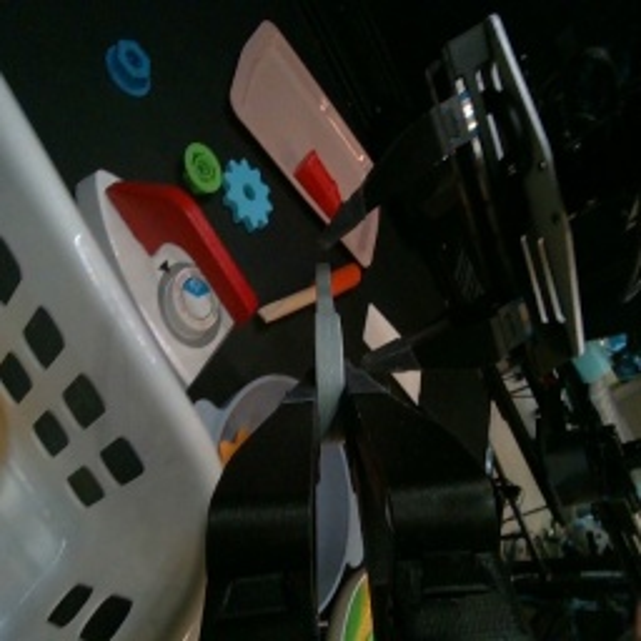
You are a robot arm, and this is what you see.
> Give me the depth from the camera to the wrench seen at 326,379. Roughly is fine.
Approximately 12 cm.
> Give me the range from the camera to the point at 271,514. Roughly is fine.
Approximately 7 cm.
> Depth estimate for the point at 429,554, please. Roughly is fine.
Approximately 7 cm.
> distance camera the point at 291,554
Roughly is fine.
Approximately 7 cm.
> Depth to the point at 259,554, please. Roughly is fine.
Approximately 7 cm.
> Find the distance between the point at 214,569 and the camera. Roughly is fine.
Approximately 7 cm.
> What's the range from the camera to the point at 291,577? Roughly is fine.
Approximately 7 cm.
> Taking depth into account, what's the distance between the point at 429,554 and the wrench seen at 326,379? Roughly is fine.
Approximately 5 cm.
